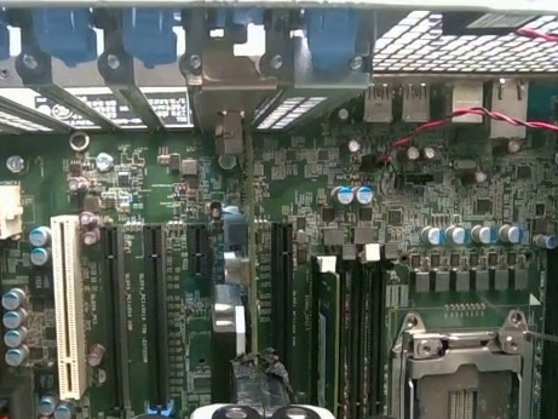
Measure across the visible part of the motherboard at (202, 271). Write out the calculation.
Actual size: about 27.4 cm
Endpoints: (2, 267), (545, 280)
Size in the image = sqrt((545 - 2)^2 + (280 - 267)^2) = 543 px
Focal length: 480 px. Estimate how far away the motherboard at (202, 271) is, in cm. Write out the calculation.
Depth = focal length * actual size / size in the image = 480 * 27.4 / 543 = 24.2 cm
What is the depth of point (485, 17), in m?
0.094
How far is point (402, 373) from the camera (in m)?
0.228
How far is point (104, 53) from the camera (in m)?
0.117
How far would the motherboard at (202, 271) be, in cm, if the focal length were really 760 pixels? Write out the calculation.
Depth = focal length * actual size / size in the image = 760 * 27.4 / 543 = 38.3 cm
